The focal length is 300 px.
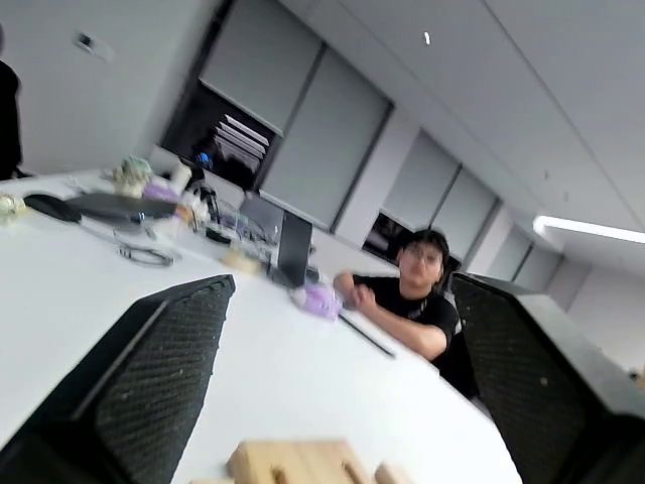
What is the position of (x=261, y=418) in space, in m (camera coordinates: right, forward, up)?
(-0.085, 0.357, -0.183)

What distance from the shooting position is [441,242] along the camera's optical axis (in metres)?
1.165

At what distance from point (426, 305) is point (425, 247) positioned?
0.237 metres

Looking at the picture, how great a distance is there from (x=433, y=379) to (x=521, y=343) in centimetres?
88.6

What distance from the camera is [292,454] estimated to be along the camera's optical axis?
296mm

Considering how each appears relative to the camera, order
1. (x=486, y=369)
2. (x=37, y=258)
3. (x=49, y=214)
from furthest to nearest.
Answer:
(x=49, y=214) > (x=37, y=258) > (x=486, y=369)

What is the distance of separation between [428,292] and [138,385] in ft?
4.151

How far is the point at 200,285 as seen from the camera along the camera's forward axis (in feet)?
0.259

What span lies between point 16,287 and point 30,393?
0.192 meters

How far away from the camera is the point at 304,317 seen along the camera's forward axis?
816 mm

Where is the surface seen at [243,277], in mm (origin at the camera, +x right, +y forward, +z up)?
(-262, 881, -46)

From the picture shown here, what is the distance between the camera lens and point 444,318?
3.749 ft

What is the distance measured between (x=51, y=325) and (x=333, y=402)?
1.202ft

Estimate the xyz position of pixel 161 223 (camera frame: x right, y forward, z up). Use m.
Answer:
(-0.495, 0.880, 0.111)

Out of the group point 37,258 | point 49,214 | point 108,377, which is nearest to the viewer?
point 108,377

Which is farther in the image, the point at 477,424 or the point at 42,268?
the point at 477,424

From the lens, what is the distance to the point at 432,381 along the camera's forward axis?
0.830 metres

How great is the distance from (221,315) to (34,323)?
0.372 metres

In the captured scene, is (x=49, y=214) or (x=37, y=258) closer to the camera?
(x=37, y=258)

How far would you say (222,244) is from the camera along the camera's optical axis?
45.58 inches

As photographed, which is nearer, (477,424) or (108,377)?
(108,377)

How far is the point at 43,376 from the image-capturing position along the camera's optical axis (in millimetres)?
270

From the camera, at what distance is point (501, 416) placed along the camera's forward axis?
0.234 feet
